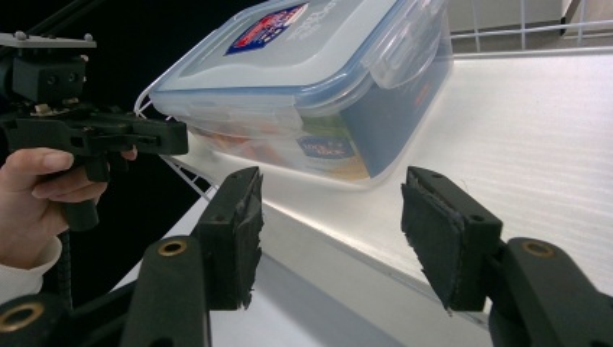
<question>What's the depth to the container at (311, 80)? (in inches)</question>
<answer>5.2</answer>
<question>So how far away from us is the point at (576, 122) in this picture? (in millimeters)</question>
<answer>141</answer>
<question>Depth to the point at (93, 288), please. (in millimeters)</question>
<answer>1096</answer>
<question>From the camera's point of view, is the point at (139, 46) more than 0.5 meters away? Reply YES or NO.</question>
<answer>YES.</answer>
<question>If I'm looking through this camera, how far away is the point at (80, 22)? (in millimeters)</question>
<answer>918</answer>
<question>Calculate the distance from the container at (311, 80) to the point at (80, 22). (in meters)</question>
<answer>1.109</answer>
